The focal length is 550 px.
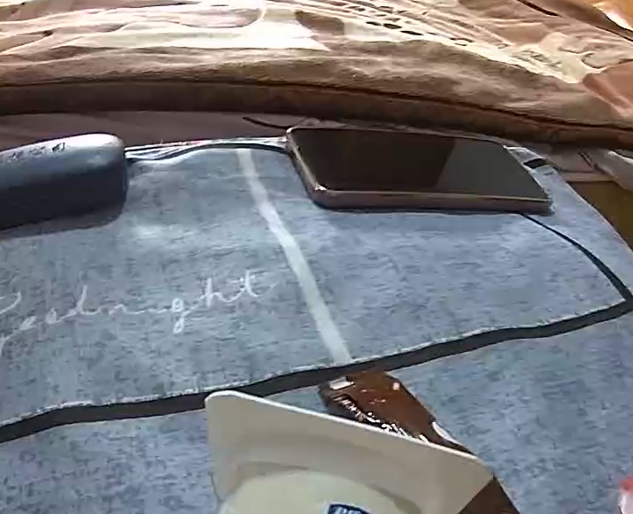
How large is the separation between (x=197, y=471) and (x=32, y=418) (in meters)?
0.059

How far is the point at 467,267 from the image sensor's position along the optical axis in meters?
0.251

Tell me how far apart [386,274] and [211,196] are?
0.318ft

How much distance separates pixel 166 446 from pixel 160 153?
0.187 metres

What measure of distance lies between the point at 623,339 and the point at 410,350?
11.0cm

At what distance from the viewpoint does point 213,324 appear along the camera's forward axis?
19.9cm

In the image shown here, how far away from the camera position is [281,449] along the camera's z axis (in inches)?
4.15

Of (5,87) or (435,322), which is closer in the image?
(435,322)

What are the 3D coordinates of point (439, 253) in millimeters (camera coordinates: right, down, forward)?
(58, -3, 257)

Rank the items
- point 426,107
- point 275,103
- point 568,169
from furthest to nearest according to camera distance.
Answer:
point 568,169 → point 426,107 → point 275,103

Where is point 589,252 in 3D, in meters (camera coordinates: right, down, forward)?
(0.146, -0.009, 0.270)

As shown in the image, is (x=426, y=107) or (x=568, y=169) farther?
(x=568, y=169)

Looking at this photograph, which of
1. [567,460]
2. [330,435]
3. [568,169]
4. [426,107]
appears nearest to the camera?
[330,435]

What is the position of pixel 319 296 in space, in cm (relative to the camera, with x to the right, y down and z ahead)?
(0.1, 1.6, 21.9)

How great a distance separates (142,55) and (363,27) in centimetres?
46.1

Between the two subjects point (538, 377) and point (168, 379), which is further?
point (538, 377)

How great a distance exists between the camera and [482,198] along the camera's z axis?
0.307 metres

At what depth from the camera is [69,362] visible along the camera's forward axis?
0.174 meters

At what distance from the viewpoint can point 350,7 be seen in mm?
1224

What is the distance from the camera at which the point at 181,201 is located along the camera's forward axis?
264 mm

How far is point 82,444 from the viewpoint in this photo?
15.0 centimetres

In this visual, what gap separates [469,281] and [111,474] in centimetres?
17.1

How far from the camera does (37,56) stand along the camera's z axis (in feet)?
2.040
